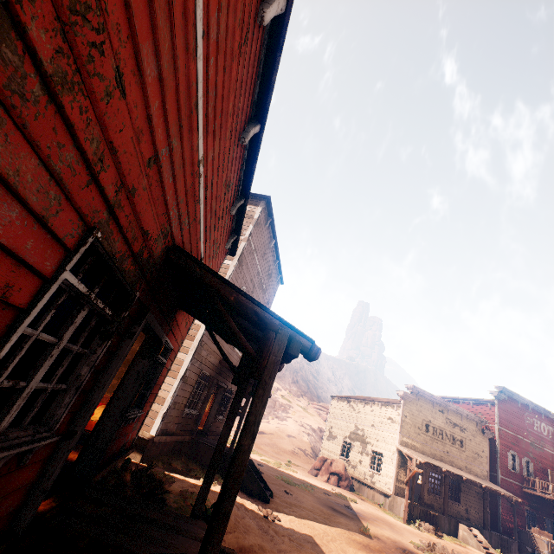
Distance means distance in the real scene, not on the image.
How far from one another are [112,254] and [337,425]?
31.0m

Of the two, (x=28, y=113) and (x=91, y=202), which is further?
(x=91, y=202)

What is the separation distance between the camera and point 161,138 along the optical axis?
2.31 metres

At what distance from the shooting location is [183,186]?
3209 millimetres

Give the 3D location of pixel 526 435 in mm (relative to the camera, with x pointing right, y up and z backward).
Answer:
(24441, -15546, -27109)

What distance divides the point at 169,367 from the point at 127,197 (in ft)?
20.8

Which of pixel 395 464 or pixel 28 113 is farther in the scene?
pixel 395 464

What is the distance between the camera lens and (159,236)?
3.11 metres

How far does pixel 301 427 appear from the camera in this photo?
135ft

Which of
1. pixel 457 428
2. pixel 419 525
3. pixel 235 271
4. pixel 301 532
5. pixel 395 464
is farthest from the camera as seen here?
pixel 457 428

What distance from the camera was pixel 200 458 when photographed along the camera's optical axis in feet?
34.9

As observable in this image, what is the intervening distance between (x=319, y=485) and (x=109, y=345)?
70.8 ft

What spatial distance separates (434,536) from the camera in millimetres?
16453

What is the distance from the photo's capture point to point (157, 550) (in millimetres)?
3113

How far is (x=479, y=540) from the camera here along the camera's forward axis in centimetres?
1805

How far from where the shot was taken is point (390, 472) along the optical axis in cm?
2056

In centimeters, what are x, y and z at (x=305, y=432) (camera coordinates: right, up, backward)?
(420, -2251, -4012)

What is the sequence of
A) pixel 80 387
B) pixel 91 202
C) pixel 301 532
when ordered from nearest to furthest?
pixel 91 202
pixel 80 387
pixel 301 532

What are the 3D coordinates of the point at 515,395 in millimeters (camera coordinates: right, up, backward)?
(23972, -11877, -27844)

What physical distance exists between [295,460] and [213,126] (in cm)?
3373

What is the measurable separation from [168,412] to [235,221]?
651 centimetres

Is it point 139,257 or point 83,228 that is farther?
point 139,257

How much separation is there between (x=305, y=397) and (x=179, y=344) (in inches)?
2285
